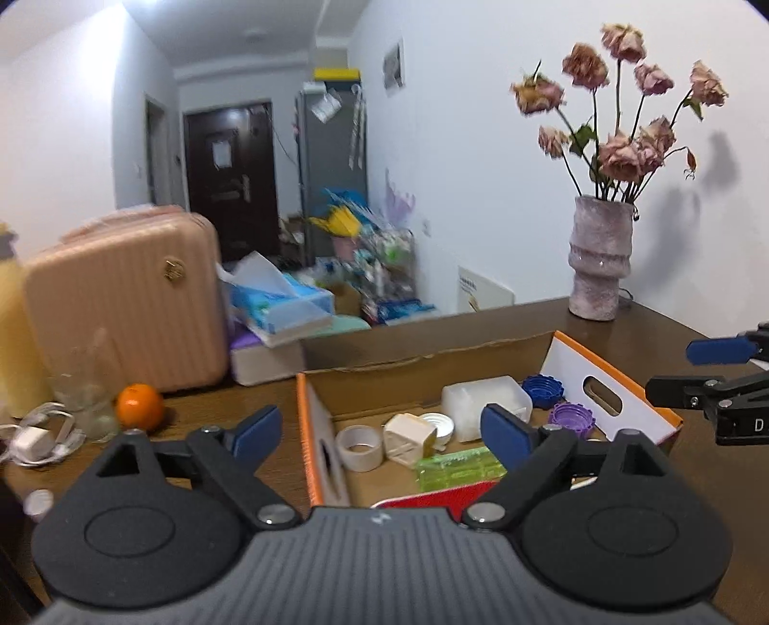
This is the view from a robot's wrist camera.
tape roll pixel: x=358, y=448
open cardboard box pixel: x=434, y=360
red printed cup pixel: Not in the image
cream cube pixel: x=409, y=439
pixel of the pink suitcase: x=125, y=313
